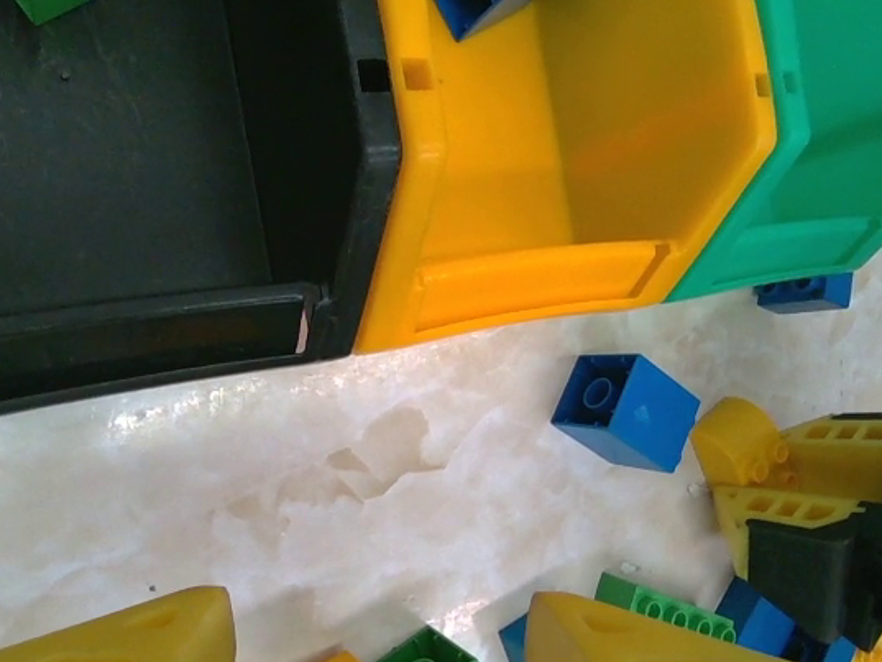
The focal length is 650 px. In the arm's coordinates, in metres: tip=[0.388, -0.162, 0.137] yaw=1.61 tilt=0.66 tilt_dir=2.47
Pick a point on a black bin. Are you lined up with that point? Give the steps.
Black bin: pixel (74, 168)
Where the gripper would land if it went straight down: (205, 505)
Offset right in the image: about -0.039 m
Offset up in the image: about 0.097 m
Image right, in the arm's axes = (cos(yaw), sin(yaw)) = (cos(1.61), sin(1.61)) = (-0.039, 0.999)
Image up, in the arm's axes = (-sin(yaw), cos(yaw)) = (-0.999, -0.039)
Move = offset right * image right + offset up * image up = -0.039 * (-0.039, 0.999) + 0.097 * (-0.999, -0.039) = (-0.095, -0.043) m
New position = tip + move = (0.388, -0.162) + (-0.095, -0.043) = (0.293, -0.205) m
Distance to move = sqrt((-0.095)^2 + (-0.043)^2) = 0.104 m
Lined up (within 0.02 m)? 0.104 >= 0.02, so no
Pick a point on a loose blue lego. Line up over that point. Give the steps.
Loose blue lego: pixel (624, 411)
Where the gripper would land if it went straight down: (205, 505)
Offset right in the image: about 0.142 m
Offset up in the image: about 0.029 m
Image right, in the arm's axes = (cos(yaw), sin(yaw)) = (cos(1.61), sin(1.61)) = (-0.039, 0.999)
Image up, in the arm's axes = (-sin(yaw), cos(yaw)) = (-0.999, -0.039)
Move = offset right * image right + offset up * image up = 0.142 * (-0.039, 0.999) + 0.029 * (-0.999, -0.039) = (-0.035, 0.141) m
New position = tip + move = (0.388, -0.162) + (-0.035, 0.141) = (0.353, -0.021) m
Distance to move = sqrt((-0.035)^2 + 0.141^2) = 0.145 m
Lined up to begin with (within 0.02 m)? 0.145 >= 0.02, so no
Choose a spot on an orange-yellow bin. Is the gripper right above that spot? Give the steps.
Orange-yellow bin: pixel (601, 150)
Where the gripper would land if it went straight down: (205, 505)
Offset right in the image: about 0.132 m
Offset up in the image: about 0.124 m
Image right, in the arm's axes = (cos(yaw), sin(yaw)) = (cos(1.61), sin(1.61)) = (-0.039, 0.999)
Image up, in the arm's axes = (-sin(yaw), cos(yaw)) = (-0.999, -0.039)
Move = offset right * image right + offset up * image up = 0.132 * (-0.039, 0.999) + 0.124 * (-0.999, -0.039) = (-0.129, 0.127) m
New position = tip + move = (0.388, -0.162) + (-0.129, 0.127) = (0.259, -0.035) m
Distance to move = sqrt((-0.129)^2 + 0.127^2) = 0.181 m
Lined up (within 0.02 m)? 0.181 >= 0.02, so no
